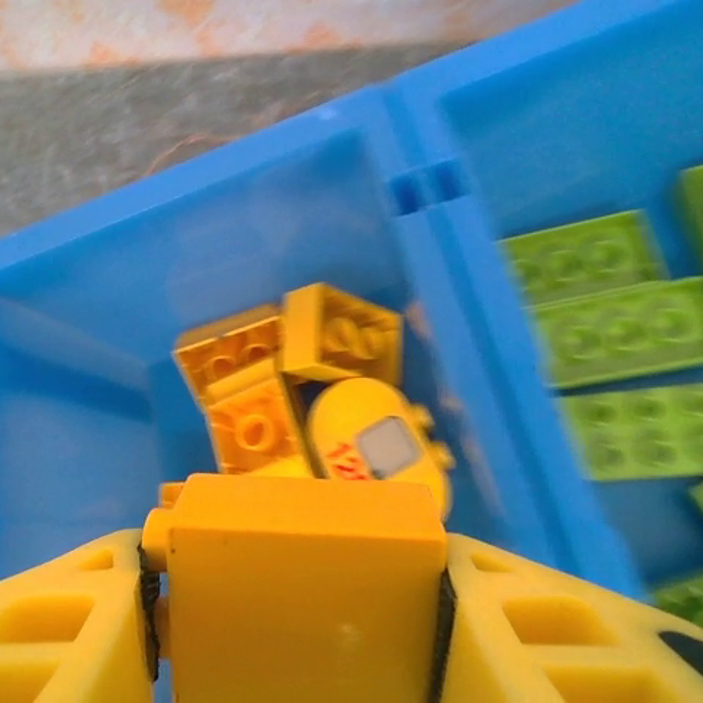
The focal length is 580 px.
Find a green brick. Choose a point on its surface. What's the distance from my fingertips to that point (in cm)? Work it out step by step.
Where the fingertips would meet: at (293, 566), depth ≈ 9.4 cm
Green brick: at (655, 432), depth ≈ 20.5 cm
Ahead = object depth - fingertip depth = 20.5 - 9.4 = 11.1 cm
Right of the fingertips ≈ 13.1 cm
Down from the fingertips ≈ -0.6 cm
Straight-line distance = √(ahead² + right² + down²) = √(11.1² + 13.1² + (-0.6)²) = 17.2 cm
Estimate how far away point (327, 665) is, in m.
0.081
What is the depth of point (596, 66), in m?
0.156
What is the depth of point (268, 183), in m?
0.171
